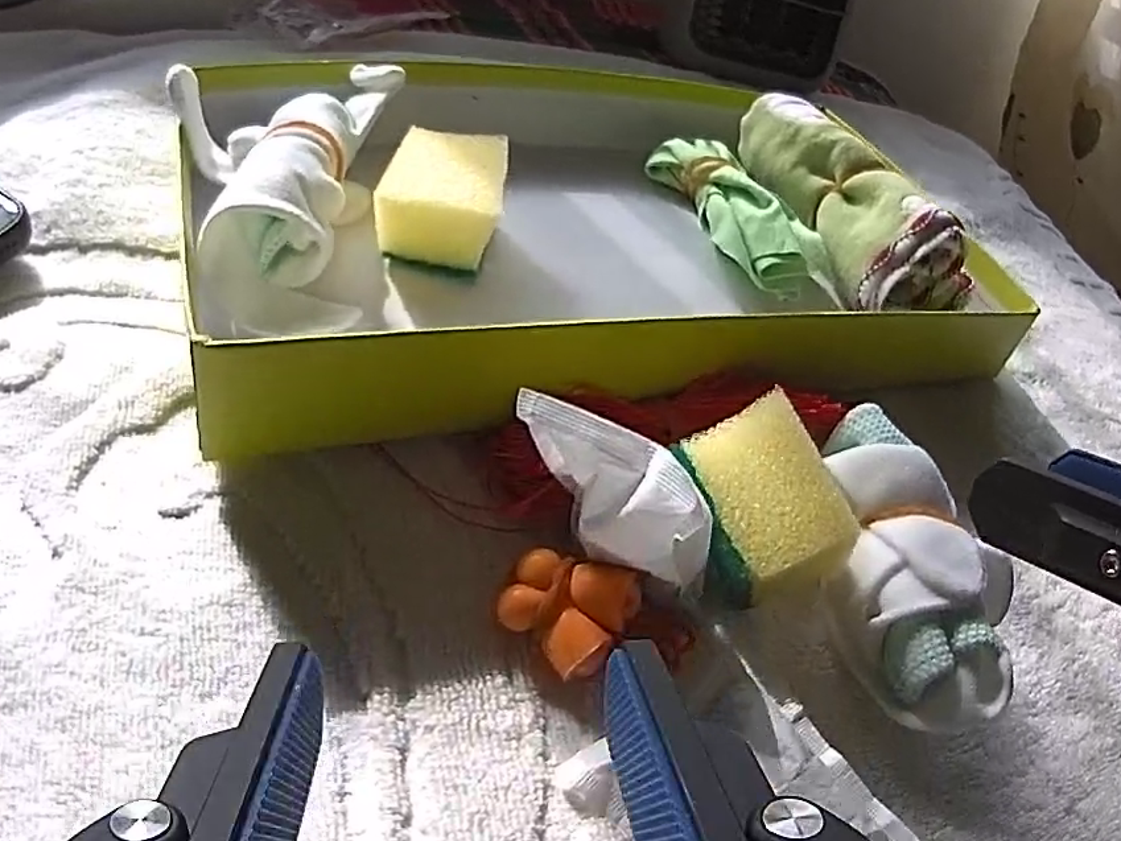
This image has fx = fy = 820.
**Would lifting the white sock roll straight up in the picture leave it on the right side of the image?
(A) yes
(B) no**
(B)

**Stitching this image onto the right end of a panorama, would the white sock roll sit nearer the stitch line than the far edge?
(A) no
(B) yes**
(B)

